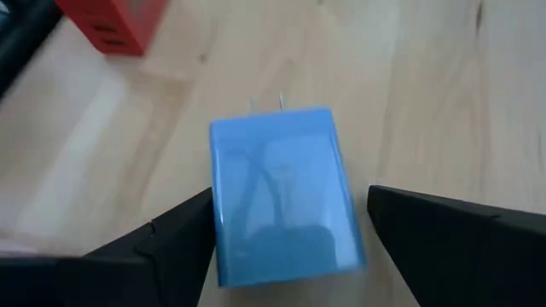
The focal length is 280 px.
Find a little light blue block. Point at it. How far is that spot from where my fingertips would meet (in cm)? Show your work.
Where the fingertips would meet: pixel (299, 199), depth ~ 10.9 cm
Little light blue block: pixel (288, 231), depth ~ 8.3 cm
Ahead = object depth - fingertip depth = 8.3 - 10.9 = -2.6 cm
Right of the fingertips ~ -0.6 cm
Down from the fingertips ~ 0.5 cm
Distance = sqrt(ahead**2 + right**2 + down**2) = sqrt((-2.6)**2 + (-0.6)**2 + 0.5**2) = 2.7 cm
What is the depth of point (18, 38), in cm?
15.1
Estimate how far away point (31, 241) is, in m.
0.110
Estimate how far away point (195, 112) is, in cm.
13.2
